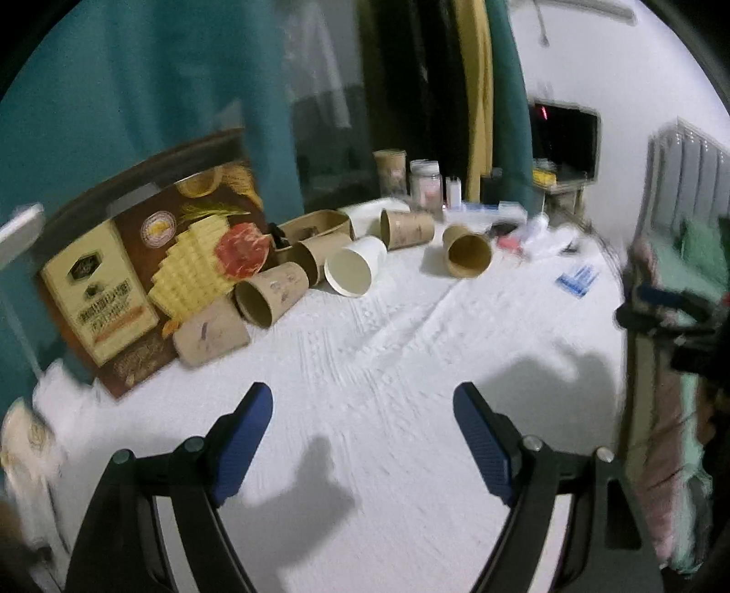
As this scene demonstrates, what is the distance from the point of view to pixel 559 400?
0.220 m

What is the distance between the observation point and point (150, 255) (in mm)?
261

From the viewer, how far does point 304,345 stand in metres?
0.332

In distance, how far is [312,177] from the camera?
1.182 m

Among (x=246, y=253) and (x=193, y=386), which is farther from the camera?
(x=246, y=253)

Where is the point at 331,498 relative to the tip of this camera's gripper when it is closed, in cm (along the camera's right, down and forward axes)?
(-2.4, 11.5, 5.6)

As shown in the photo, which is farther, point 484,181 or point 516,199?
point 516,199

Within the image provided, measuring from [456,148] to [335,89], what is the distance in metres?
0.653

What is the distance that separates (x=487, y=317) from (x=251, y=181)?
14.00 inches

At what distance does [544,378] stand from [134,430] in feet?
1.564

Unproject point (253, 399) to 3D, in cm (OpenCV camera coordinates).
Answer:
(-4.2, 3.5, 10.0)

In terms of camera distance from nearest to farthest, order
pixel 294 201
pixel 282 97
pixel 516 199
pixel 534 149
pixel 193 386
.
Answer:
1. pixel 193 386
2. pixel 282 97
3. pixel 294 201
4. pixel 516 199
5. pixel 534 149

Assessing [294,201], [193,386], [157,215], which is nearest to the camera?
[157,215]

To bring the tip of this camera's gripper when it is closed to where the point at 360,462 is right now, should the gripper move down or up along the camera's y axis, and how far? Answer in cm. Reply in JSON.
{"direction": "down", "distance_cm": 9.2}

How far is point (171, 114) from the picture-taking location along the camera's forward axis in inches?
11.27

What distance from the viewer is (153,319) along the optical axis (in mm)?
290

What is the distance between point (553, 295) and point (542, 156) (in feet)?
5.063

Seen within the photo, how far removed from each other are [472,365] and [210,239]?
0.348 m

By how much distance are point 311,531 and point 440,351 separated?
222mm

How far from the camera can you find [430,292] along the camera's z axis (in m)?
0.382

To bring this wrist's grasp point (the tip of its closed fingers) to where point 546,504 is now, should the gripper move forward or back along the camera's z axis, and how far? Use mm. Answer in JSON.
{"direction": "back", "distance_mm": 84}

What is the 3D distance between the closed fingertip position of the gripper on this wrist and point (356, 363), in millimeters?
171

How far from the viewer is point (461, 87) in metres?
0.728

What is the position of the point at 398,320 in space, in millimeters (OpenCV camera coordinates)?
(46, 12, 347)

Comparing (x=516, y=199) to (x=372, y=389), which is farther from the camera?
(x=516, y=199)

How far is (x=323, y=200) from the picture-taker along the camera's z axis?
121.0 cm

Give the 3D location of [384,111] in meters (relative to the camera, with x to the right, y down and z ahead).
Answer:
(0.097, -0.845, 0.964)
